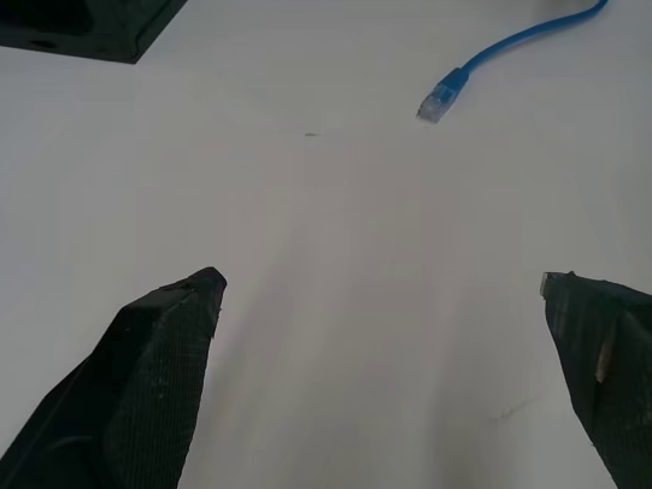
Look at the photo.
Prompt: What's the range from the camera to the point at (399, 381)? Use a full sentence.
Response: The distance from the camera to the point at (399, 381) is 0.160 meters.

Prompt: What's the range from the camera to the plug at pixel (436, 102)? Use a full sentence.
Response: The distance from the camera to the plug at pixel (436, 102) is 0.239 meters.

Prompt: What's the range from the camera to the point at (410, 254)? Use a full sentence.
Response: The distance from the camera to the point at (410, 254) is 0.189 meters.

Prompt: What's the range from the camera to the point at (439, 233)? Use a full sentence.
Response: The distance from the camera to the point at (439, 233) is 0.195 meters.

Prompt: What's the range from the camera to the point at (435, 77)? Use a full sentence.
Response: The distance from the camera to the point at (435, 77) is 0.256 meters.

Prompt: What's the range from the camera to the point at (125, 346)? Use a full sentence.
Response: The distance from the camera to the point at (125, 346) is 0.069 meters.

